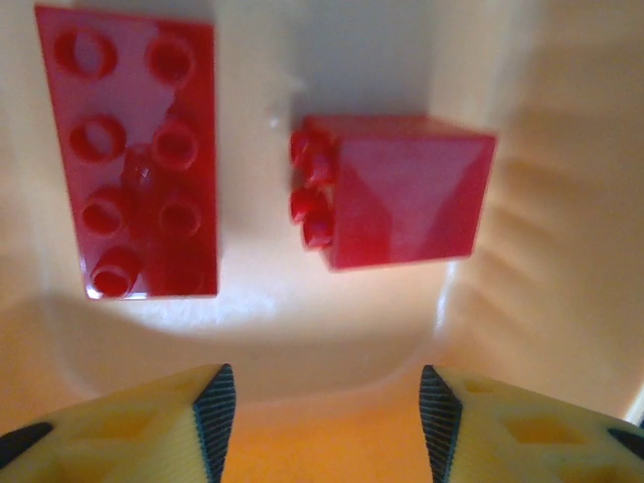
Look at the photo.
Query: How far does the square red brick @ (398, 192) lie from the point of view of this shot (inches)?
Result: 3.5
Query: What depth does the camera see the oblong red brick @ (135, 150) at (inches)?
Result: 3.3
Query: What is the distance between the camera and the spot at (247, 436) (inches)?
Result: 5.7
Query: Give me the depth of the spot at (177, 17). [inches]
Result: 3.5
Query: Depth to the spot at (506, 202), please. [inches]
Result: 4.7
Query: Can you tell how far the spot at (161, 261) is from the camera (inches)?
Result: 3.7
